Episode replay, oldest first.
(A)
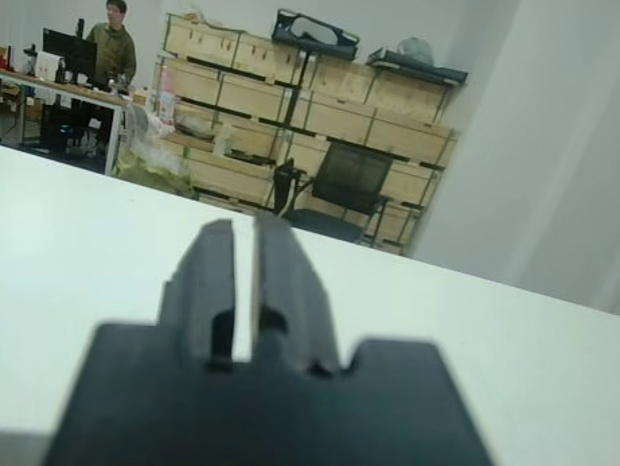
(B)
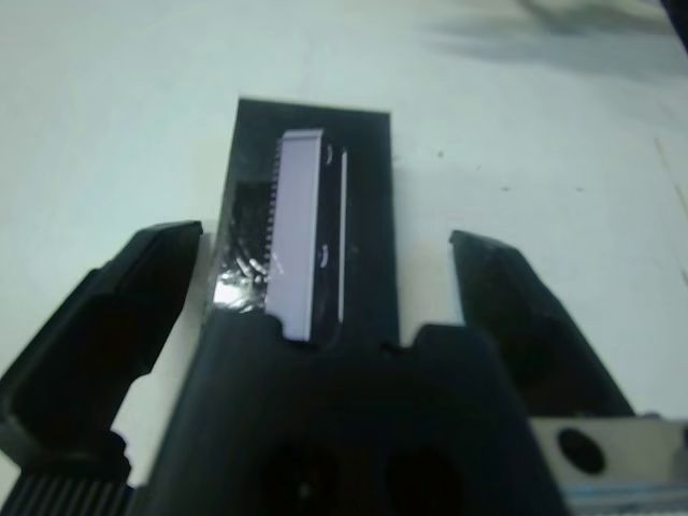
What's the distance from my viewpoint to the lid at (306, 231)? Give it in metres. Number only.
0.10

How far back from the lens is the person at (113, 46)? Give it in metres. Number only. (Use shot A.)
3.21

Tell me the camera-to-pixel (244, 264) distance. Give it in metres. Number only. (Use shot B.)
0.10

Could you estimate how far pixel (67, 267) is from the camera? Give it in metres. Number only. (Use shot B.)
0.12

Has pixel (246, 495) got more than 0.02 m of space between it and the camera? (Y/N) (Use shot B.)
Y

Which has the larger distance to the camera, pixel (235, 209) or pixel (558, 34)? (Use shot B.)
pixel (558, 34)

